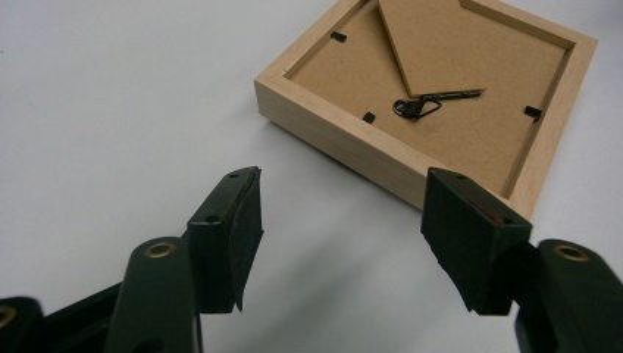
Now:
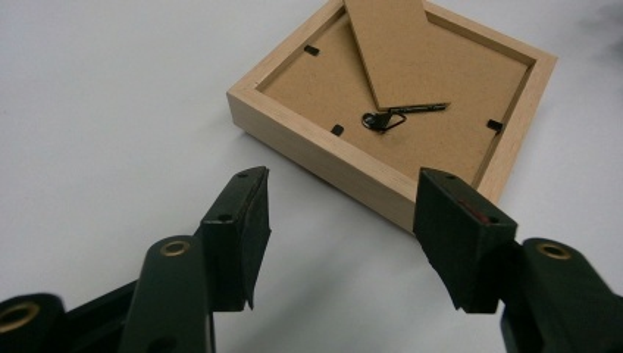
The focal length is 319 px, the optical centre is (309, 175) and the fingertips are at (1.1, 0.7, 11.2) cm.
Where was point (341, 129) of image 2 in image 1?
[373, 117]
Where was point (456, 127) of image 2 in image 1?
[491, 114]
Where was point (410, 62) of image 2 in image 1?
[442, 47]
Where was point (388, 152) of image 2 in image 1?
[422, 140]
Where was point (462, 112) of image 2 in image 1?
[497, 99]
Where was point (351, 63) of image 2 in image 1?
[380, 50]
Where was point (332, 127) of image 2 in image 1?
[364, 115]
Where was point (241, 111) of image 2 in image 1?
[269, 99]
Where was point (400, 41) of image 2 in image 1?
[431, 26]
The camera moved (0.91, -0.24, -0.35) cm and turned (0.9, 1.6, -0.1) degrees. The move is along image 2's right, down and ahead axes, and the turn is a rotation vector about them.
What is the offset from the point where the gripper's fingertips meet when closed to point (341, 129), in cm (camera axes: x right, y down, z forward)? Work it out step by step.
Match in image 1: (373, 117)
Lens distortion: small
Without the rotation = (373, 117) rotated by (-0.9, -1.6, 0.1) degrees = (364, 123)
Disparity in x = 364 - 341 = 23 px
Pixels from centre = 364 - 309 = 55 px
Depth = (focal length × move right - pixels from centre × move ahead) / disparity = (319 × 0.91 - 55 × (-0.35)) / 23 = (290.29 - (-19.25)) / 23 = 309.54 / 23 = 13.5 cm
Right of the camera = (x - centre x) × depth / focal length = (341 - 309) × 13.5 / 319 = 1.4 cm
Down from the camera = (y - centre y) × depth / focal length = (129 - 175) × 13.5 / 319 = -1.9 cm
From the fingertips = (right, down, depth) - fingertips = (1.4, -1.9, 13.5) - (1.1, 0.7, 11.2) = (0.3, -2.6, 2.3) cm
If I closed now, would that point be between the fingertips? no
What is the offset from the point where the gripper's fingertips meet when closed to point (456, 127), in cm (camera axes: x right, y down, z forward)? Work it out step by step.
Match in image 1: (491, 114)
Lens distortion: small
Without the rotation = (491, 114) rotated by (-0.9, -1.6, 0.1) degrees = (479, 120)
Disparity in x = 479 - 456 = 23 px
Pixels from centre = 479 - 309 = 170 px
Depth = (focal length × move right - pixels from centre × move ahead) / disparity = (319 × 0.91 - 170 × (-0.35)) / 23 = (290.29 - (-59.5)) / 23 = 349.79 / 23 = 15.2 cm
Right of the camera = (x - centre x) × depth / focal length = (456 - 309) × 15.2 / 319 = 7.0 cm
Down from the camera = (y - centre y) × depth / focal length = (127 - 175) × 15.2 / 319 = -2.3 cm
From the fingertips = (right, down, depth) - fingertips = (7.0, -2.3, 15.2) - (1.1, 0.7, 11.2) = (5.9, -3.0, 4.0) cm
If I closed now, would that point be between the fingertips? no
